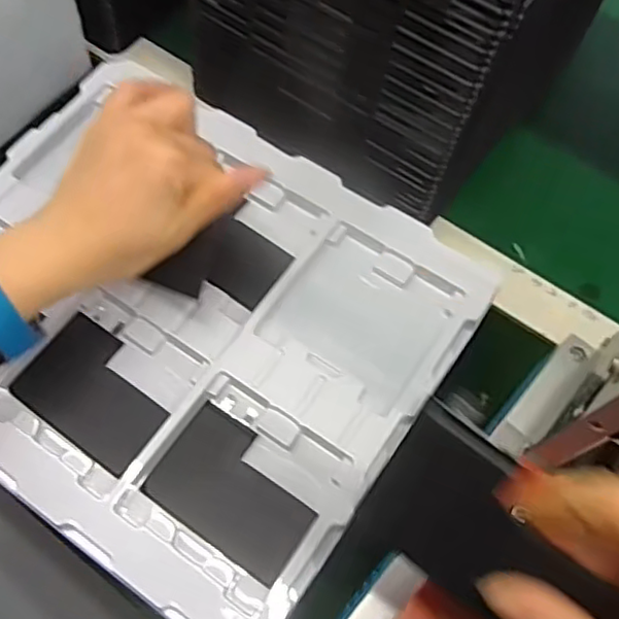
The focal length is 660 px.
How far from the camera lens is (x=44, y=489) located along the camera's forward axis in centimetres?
33.7

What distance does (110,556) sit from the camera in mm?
330

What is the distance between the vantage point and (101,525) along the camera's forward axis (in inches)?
13.16

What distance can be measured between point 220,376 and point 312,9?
0.226 metres

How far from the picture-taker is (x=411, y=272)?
42.8 centimetres

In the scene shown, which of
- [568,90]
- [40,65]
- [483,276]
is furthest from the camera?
[568,90]

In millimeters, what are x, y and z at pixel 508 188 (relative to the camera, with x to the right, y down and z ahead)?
(146, -90, 530)

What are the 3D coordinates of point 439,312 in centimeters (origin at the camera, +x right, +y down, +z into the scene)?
(7.6, 0.4, 41.6)

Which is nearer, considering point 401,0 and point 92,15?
point 401,0

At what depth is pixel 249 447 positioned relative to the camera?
1.212ft

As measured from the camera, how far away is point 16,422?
0.358 meters

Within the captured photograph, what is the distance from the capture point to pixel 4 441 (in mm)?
349

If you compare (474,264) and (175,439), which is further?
(474,264)

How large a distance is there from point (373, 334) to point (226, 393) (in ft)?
0.318

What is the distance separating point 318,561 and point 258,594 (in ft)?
0.118

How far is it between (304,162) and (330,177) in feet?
0.065

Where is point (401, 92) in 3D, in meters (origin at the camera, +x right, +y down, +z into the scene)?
(0.050, -0.128, 0.411)

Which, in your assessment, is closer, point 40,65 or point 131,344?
point 131,344

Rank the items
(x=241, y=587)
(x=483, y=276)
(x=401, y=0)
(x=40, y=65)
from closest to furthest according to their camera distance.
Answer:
(x=241, y=587) < (x=401, y=0) < (x=483, y=276) < (x=40, y=65)

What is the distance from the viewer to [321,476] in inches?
14.27

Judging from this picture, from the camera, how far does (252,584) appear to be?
0.337 metres

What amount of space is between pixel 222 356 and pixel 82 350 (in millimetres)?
86

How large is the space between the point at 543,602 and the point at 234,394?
0.698 ft
